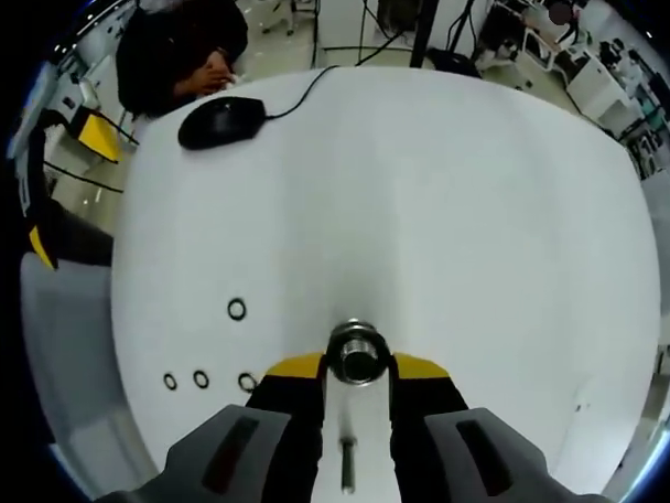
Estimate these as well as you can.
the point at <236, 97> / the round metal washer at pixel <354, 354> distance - 25 centimetres.
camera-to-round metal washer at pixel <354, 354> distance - 10 centimetres.
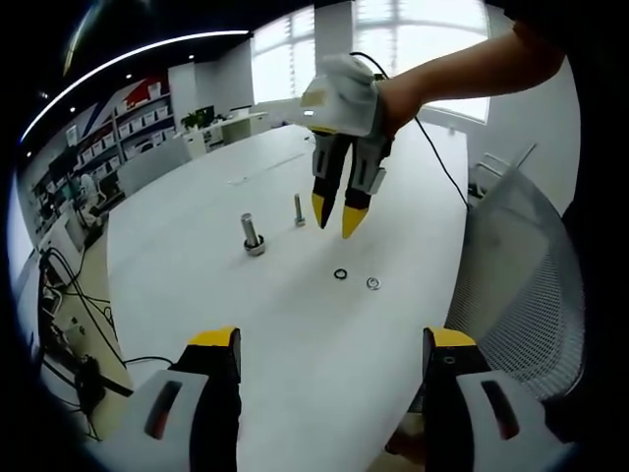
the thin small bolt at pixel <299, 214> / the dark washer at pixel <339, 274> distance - 14 centimetres.
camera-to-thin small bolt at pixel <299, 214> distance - 37 centimetres.
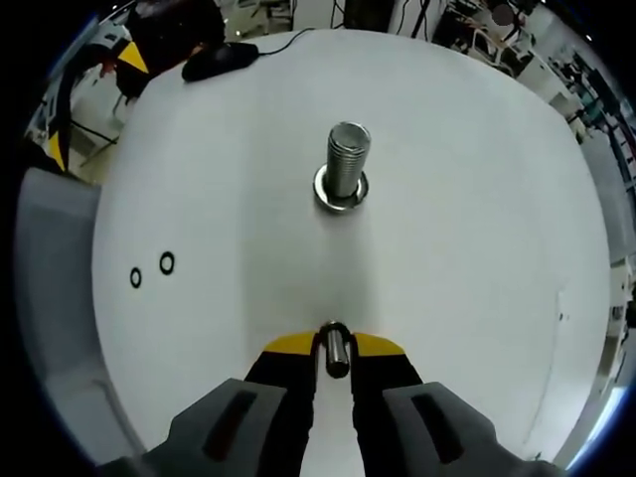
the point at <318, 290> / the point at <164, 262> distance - 13 centimetres.
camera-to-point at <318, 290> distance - 14 centimetres.
